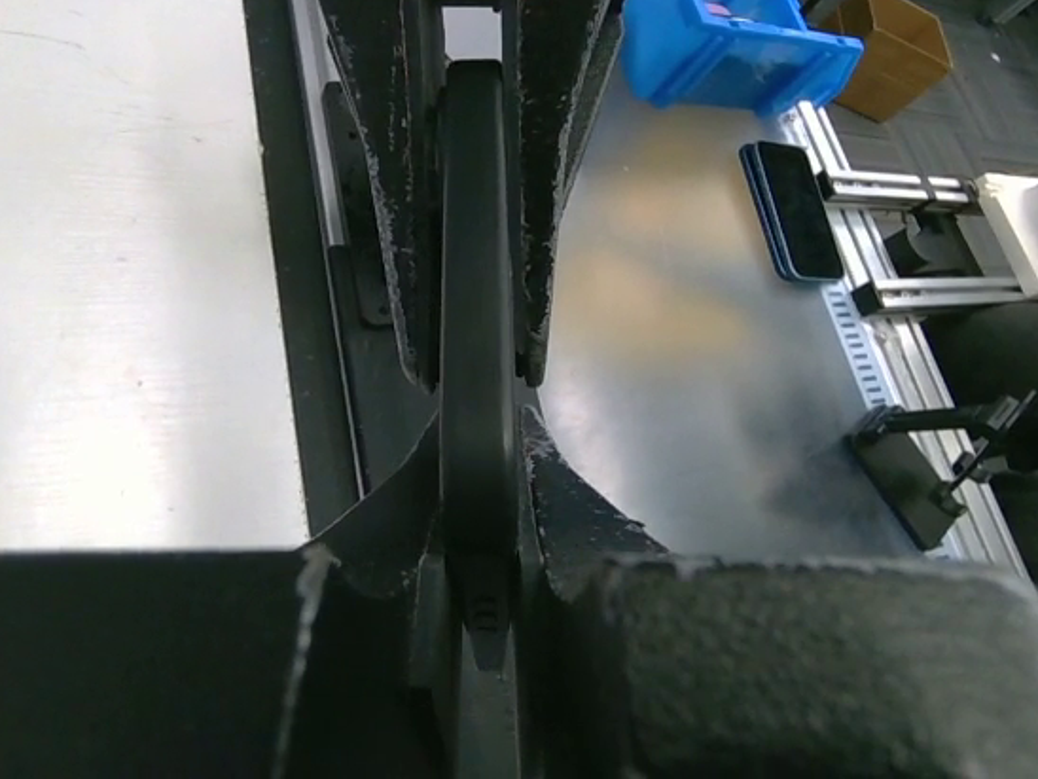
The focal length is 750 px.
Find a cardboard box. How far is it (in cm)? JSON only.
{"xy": [906, 57], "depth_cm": 246.7}
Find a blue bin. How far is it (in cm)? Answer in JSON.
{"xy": [754, 59], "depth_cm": 68.6}
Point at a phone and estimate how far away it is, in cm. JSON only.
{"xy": [785, 173], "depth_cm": 73.0}
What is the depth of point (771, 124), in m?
0.789
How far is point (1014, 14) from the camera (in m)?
3.657
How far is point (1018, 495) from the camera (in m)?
0.701
